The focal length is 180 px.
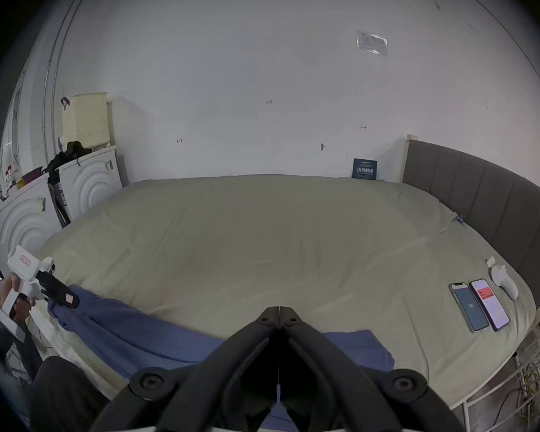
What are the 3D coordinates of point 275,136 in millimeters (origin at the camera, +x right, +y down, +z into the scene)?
(31, -508, 1102)

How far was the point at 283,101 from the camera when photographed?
39.29 inches

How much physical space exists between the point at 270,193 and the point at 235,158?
52.5 cm

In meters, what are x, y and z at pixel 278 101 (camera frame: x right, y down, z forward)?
(0.043, -0.713, 1.001)

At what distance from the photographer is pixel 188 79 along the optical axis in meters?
0.956

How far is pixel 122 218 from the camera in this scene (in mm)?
635

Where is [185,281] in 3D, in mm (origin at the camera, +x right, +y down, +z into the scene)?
(-182, 136, 348)

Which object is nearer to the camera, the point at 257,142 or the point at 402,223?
the point at 402,223

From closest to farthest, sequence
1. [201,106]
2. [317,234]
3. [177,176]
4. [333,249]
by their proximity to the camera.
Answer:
[333,249], [317,234], [201,106], [177,176]

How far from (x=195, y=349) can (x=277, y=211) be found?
504mm

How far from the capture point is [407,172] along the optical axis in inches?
37.38

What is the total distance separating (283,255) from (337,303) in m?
0.171

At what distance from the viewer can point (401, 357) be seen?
0.177 meters

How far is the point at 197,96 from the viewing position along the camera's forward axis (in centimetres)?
101.3

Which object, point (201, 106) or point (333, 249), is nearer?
point (333, 249)

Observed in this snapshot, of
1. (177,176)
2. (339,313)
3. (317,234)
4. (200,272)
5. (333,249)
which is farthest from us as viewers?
(177,176)

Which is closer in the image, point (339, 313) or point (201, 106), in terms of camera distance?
point (339, 313)

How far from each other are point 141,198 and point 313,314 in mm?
1009

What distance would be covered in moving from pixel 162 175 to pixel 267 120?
0.903 metres

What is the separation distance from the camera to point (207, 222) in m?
0.580

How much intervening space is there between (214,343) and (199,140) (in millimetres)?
1232

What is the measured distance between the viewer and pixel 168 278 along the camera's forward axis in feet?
1.165

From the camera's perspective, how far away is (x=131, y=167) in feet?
4.173
